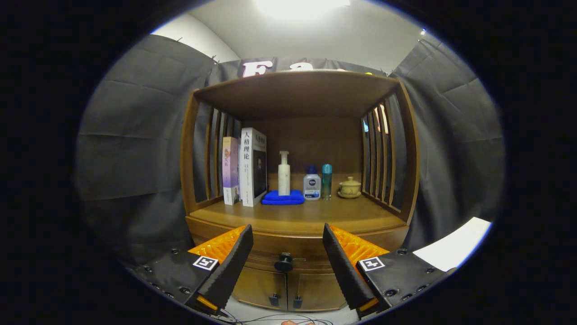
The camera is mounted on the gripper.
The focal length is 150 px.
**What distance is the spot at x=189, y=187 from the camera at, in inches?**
~12.4 inches

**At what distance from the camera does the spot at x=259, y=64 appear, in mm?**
~936 millimeters

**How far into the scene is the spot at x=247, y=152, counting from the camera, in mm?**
~415 millimeters

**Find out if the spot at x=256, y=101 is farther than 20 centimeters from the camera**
yes

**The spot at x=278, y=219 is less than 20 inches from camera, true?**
yes

